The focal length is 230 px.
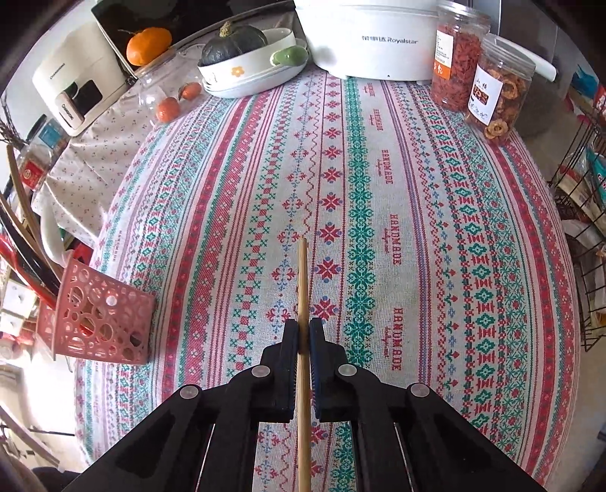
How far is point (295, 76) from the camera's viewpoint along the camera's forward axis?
0.266 m

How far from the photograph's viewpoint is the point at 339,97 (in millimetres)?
225

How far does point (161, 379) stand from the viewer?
156 millimetres

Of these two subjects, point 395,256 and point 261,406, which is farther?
point 395,256

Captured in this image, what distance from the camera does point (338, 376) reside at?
0.247ft

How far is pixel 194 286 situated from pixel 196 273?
12 mm

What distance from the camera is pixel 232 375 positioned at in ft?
0.484

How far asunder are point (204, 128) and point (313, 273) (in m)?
0.262

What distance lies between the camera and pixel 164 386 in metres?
0.153

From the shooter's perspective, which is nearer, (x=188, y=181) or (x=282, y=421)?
(x=282, y=421)

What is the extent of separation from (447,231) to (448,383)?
10.8 centimetres

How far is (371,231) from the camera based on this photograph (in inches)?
6.42

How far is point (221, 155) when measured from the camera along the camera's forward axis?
8.99 inches

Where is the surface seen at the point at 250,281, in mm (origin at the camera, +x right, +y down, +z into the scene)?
(-40, 11, 170)

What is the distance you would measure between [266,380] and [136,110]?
0.634 m

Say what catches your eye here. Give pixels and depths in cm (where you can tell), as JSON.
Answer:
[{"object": "dark squash", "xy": [225, 47]}, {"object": "bare wooden chopstick", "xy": [302, 276]}, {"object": "patterned tablecloth", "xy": [398, 227], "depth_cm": 16.0}, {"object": "pink basket", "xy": [100, 322]}, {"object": "white pot", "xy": [364, 38]}]

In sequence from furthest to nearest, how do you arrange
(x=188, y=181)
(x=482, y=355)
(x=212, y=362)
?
(x=188, y=181), (x=212, y=362), (x=482, y=355)

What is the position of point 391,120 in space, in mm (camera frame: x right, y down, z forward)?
(92, -153, 198)
